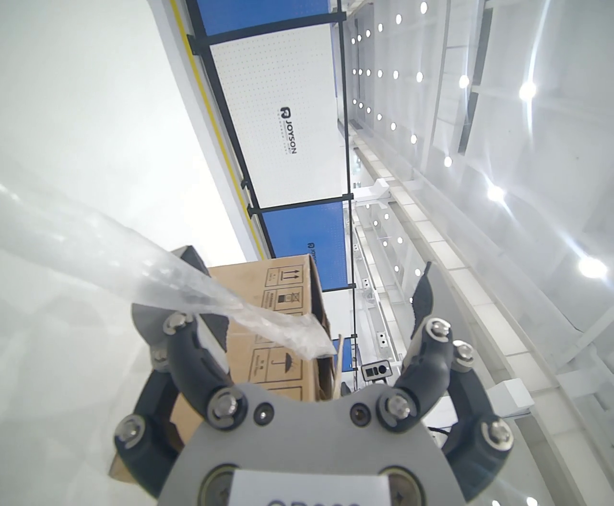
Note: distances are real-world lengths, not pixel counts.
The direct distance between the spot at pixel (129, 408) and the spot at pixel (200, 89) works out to 2.19 m.
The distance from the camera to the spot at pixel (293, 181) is 2.38 m.
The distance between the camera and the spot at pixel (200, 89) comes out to 1.72 m.
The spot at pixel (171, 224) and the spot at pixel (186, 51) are 2.03 m apart.
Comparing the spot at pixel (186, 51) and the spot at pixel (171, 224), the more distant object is the spot at pixel (186, 51).
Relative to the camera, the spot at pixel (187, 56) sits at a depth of 1.55 m.
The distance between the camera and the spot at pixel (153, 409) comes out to 0.07 m.
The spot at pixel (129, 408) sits 0.19 m from the camera.
